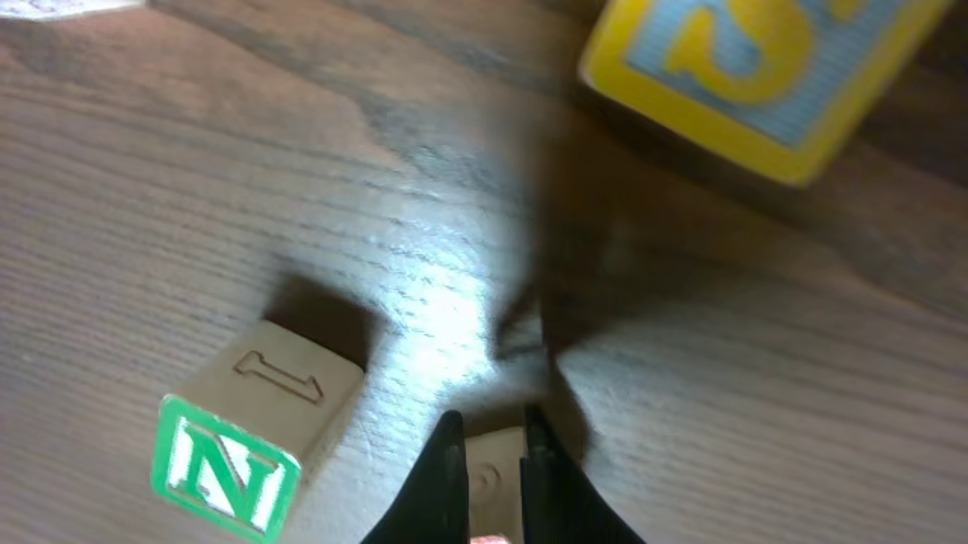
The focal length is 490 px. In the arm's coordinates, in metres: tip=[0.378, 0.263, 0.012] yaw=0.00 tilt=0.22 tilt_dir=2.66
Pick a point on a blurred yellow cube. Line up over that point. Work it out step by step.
Blurred yellow cube: pixel (757, 68)
Where the gripper would land: (495, 393)
Gap right in the picture ~ 0.034 m
Gap up in the picture ~ 0.067 m
Picture right, in the arm's axes = (cos(yaw), sin(yaw)) = (cos(0.00), sin(0.00)) = (1.000, 0.000)
Picture up, in the arm's axes = (-sin(yaw), cos(yaw)) = (0.000, 1.000)
Move = gap right * picture right + gap up * picture up = 0.034 * (1.000, 0.000) + 0.067 * (0.000, 1.000) = (0.034, 0.067) m
Target = tip + move = (0.378, 0.263) + (0.034, 0.067) = (0.412, 0.330) m
Distance to move = sqrt(0.034**2 + 0.067**2) = 0.075 m
Already lined up (within 0.02 m)? 0.075 >= 0.02, so no
